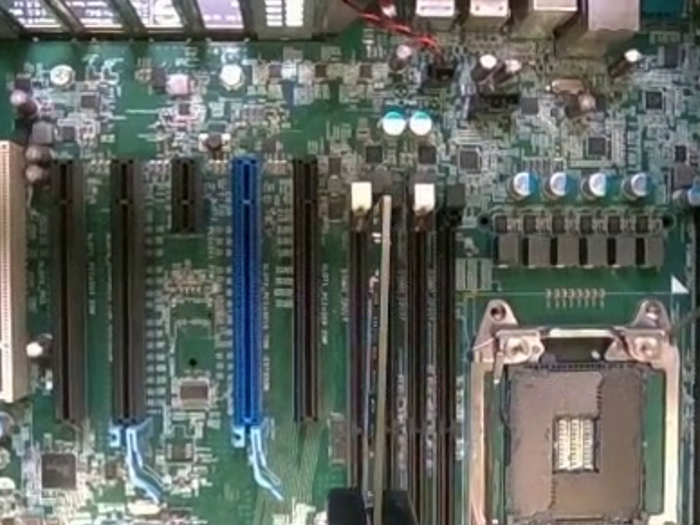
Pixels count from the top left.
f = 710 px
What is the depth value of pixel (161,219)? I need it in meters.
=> Depth: 0.245 m.
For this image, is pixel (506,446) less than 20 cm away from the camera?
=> No.
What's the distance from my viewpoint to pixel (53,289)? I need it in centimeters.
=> 23.7 cm, roughly.
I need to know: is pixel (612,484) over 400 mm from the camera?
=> No.
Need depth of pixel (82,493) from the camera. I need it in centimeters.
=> Depth: 24.0 cm.
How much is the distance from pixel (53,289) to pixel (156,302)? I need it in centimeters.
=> It's about 3.5 cm.
